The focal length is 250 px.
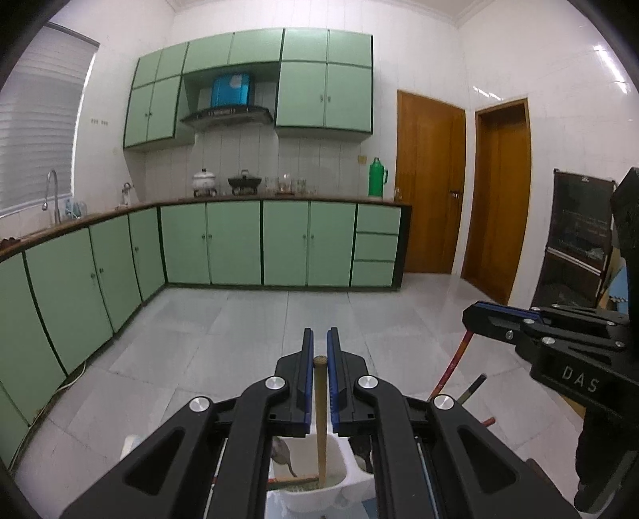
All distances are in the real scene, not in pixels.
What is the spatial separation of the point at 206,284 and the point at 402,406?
221.1 centimetres

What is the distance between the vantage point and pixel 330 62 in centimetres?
148.8

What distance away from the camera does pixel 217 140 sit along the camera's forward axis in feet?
6.76

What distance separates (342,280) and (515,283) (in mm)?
1635

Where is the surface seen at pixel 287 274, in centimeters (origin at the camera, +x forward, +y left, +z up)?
(202.0, 26.6, -2.9)

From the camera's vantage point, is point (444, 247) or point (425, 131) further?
point (444, 247)

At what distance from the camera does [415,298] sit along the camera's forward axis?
2042 millimetres

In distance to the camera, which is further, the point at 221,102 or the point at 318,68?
the point at 221,102

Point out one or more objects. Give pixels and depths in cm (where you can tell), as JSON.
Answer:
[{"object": "wooden-handled utensil", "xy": [320, 415]}, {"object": "metal spoon", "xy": [281, 453], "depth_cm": 19.7}, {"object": "green thermos", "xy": [376, 177], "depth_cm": 184.1}, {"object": "dark cabinet", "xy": [575, 239]}, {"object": "white plastic holder", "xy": [340, 484]}]

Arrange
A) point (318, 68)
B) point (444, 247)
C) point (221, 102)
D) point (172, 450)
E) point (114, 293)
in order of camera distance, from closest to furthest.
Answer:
1. point (172, 450)
2. point (114, 293)
3. point (318, 68)
4. point (221, 102)
5. point (444, 247)

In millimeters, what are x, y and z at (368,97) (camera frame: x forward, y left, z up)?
(1625, -408, 1443)

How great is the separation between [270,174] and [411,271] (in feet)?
6.11

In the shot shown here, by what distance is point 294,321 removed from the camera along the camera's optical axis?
5.315 feet

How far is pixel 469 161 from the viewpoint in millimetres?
2228

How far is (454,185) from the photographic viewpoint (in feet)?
7.76

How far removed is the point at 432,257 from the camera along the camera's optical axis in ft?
8.67

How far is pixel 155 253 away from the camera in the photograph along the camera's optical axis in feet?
5.76

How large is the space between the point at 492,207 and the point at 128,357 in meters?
3.45
